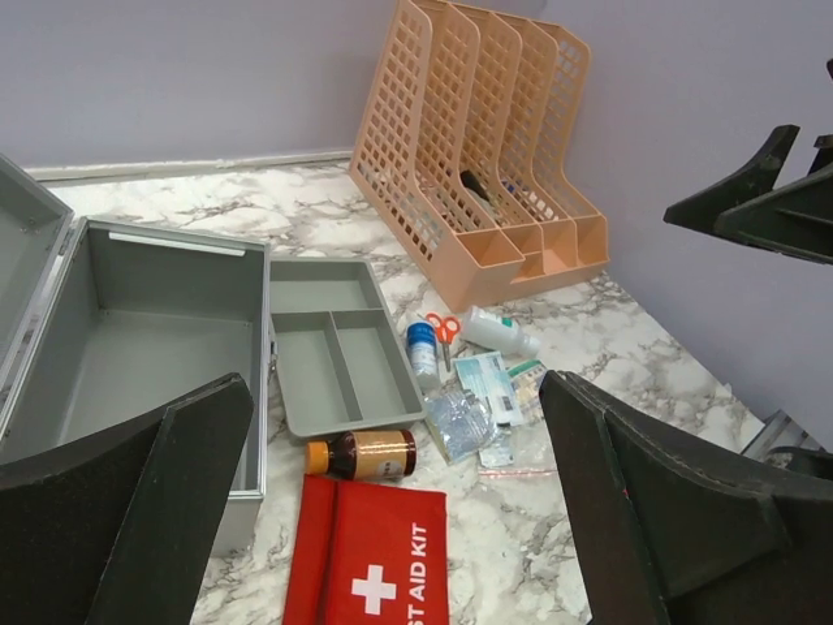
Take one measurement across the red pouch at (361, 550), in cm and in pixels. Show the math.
Real size ≈ 12.9 cm
Endpoints: (296, 550), (445, 550)
Size in pixels = 445 − 296 = 149 px
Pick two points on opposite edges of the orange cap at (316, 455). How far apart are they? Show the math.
Real size ≈ 2.8 cm
Endpoints: (316, 442), (316, 474)
Size in pixels = 474 − 442 = 32 px
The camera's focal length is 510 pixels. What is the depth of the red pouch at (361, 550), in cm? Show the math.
Distance from the camera = focal length × real size / size in pixels = 510 × 12.9 / 149 = 44.2 cm
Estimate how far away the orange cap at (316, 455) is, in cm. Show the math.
Distance from the camera = focal length × real size / size in pixels = 510 × 2.8 / 32 = 44.6 cm
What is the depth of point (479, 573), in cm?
46.7
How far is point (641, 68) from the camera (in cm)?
79.4
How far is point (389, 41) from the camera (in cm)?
68.9
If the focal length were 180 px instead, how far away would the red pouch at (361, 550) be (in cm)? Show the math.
Distance from the camera = focal length × real size / size in pixels = 180 × 12.9 / 149 = 15.6 cm
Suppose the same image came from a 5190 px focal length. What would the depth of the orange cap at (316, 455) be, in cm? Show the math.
Distance from the camera = focal length × real size / size in pixels = 5190 × 2.8 / 32 = 454.1 cm
